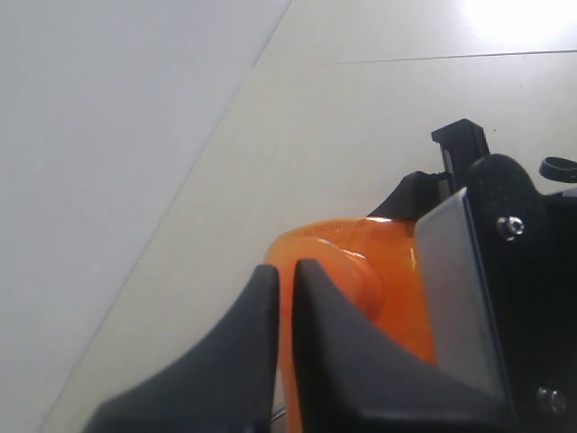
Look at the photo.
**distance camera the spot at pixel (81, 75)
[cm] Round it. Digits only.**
44

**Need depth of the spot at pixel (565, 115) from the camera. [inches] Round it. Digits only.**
18

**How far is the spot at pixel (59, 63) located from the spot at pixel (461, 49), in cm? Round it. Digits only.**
45

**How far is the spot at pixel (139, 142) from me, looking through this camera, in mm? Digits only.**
517

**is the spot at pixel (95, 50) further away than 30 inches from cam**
no

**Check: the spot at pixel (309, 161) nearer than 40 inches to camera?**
yes

